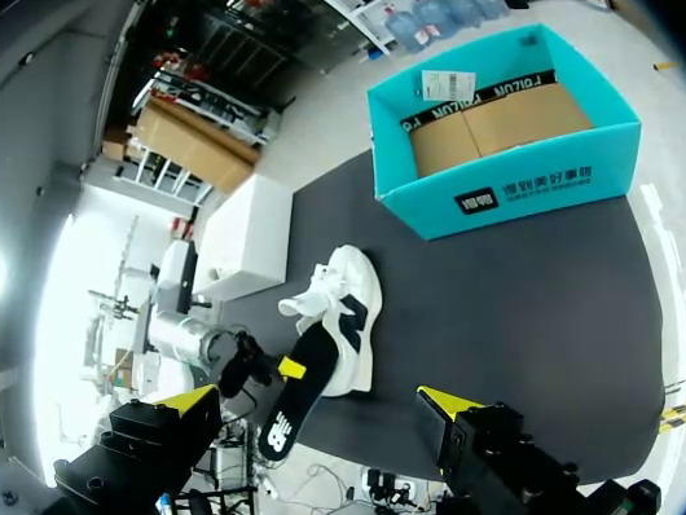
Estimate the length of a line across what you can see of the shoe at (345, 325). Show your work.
Physical size: about 22.4 cm
Edge pixels: (316, 268), (371, 376)
Apparent size = sqrt((371 - 316)^2 + (376 - 268)^2) = 121 px
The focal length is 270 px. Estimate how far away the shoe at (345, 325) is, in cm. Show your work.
Depth = focal length * physical size / apparent size = 270 * 22.4 / 121 = 50.0 cm
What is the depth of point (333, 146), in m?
2.096
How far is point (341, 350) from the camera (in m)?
0.445
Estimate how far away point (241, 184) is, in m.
3.586
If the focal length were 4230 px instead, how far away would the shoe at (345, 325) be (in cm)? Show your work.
Depth = focal length * physical size / apparent size = 4230 * 22.4 / 121 = 783.1 cm
